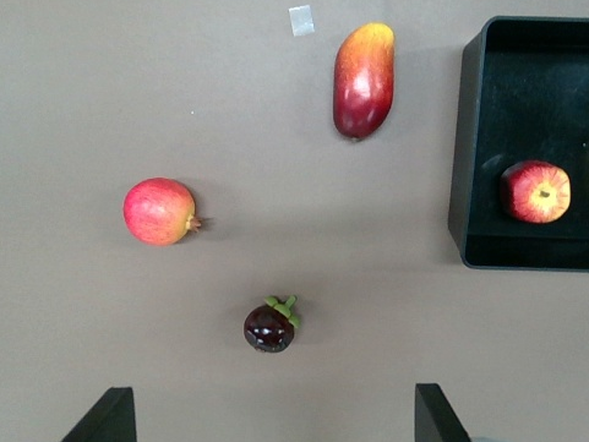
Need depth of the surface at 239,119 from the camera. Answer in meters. 0.554 meters
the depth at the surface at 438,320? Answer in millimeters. 594 millimeters
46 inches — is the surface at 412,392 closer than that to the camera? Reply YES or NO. YES
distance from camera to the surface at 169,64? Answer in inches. 21.5 inches
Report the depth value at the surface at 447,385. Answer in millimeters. 614 millimeters
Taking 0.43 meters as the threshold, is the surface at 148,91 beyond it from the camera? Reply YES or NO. YES
